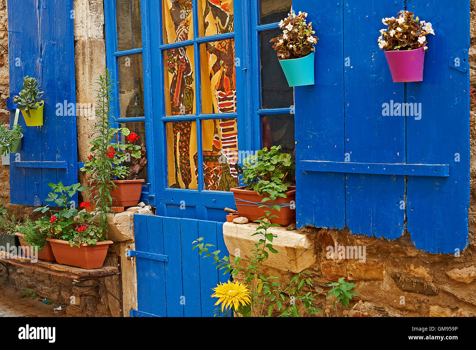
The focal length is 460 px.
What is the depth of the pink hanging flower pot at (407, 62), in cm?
206.4
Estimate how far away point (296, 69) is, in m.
2.471
